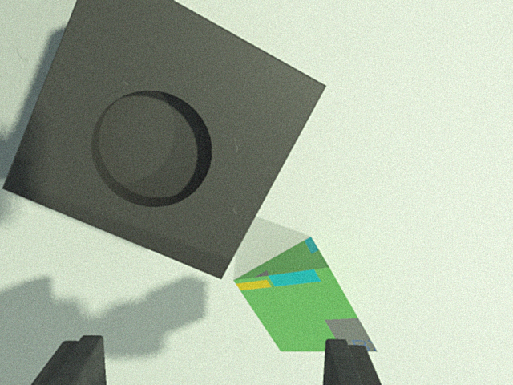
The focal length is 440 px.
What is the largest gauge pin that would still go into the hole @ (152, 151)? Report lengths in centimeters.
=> About 3.5 centimeters
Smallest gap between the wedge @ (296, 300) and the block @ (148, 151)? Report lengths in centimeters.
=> About 3.7 centimeters
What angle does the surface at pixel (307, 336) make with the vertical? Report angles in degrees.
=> About 53°
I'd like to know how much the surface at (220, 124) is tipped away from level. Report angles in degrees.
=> About 0°
